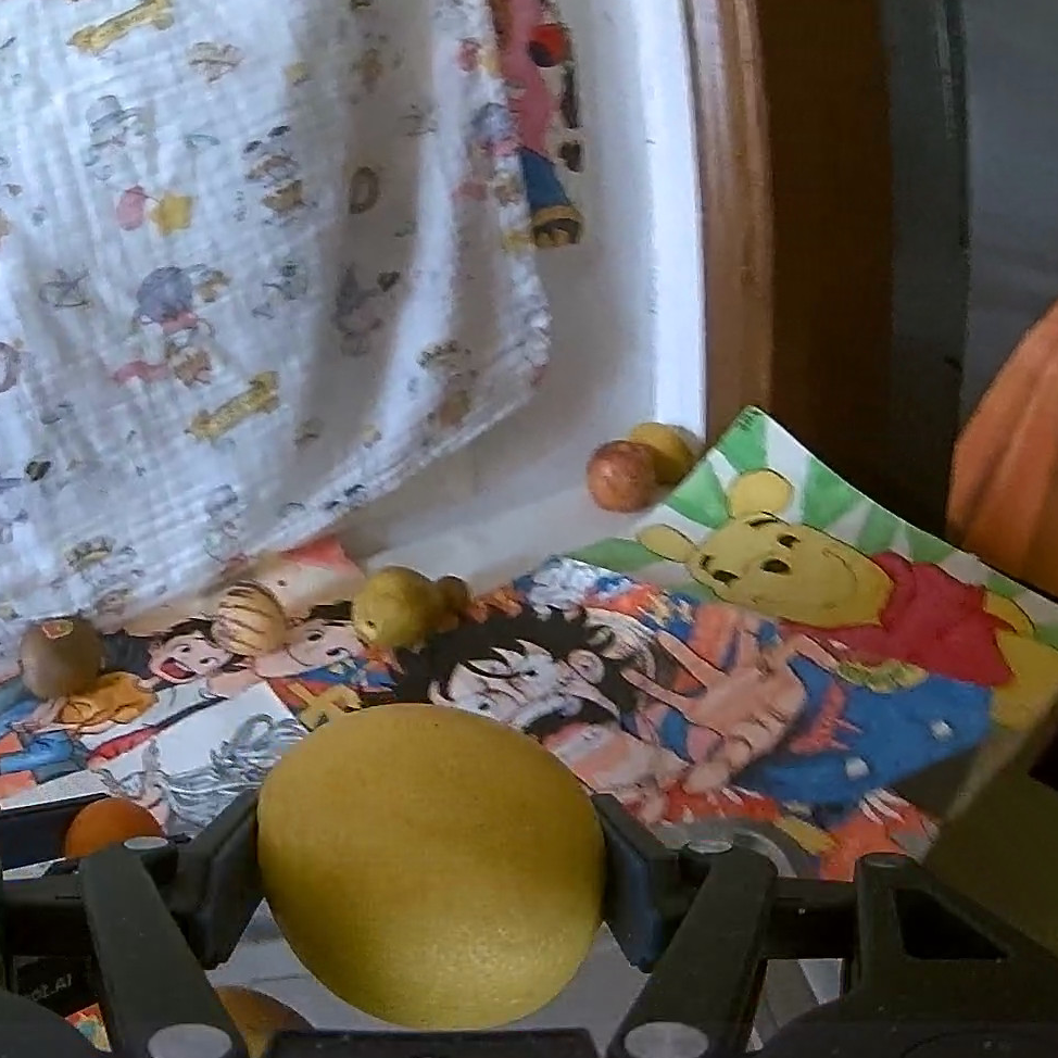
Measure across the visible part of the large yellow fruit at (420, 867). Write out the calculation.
Real span ≈ 5.0 cm
Edges: (261, 867), (603, 867)
Apparent span = 603 − 261 = 342 px
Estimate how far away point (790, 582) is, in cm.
58.7
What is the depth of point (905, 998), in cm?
5.5
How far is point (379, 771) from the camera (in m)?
0.115
